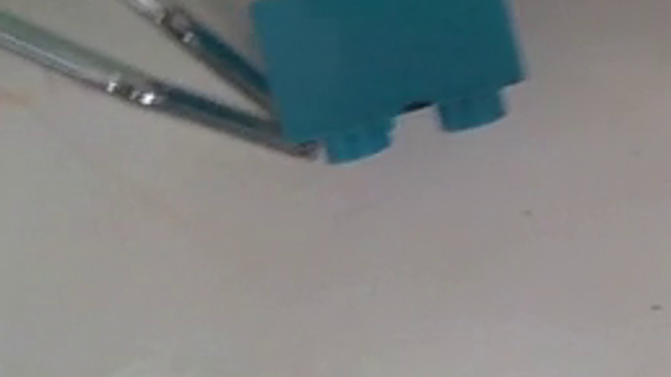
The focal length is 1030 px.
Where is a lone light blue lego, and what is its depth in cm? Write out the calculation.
Location: (386, 50)
Endpoints: (270, 88), (511, 22)
Apparent size = sqrt((511 - 270)^2 + (88 - 22)^2) = 250 px
Physical size ≈ 3.1 cm
Distance from the camera = focal length * physical size / apparent size = 1030 * 3.1 / 250 = 12.8 cm
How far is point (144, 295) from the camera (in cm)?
16.3
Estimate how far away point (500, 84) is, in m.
0.13
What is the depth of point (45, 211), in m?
0.16
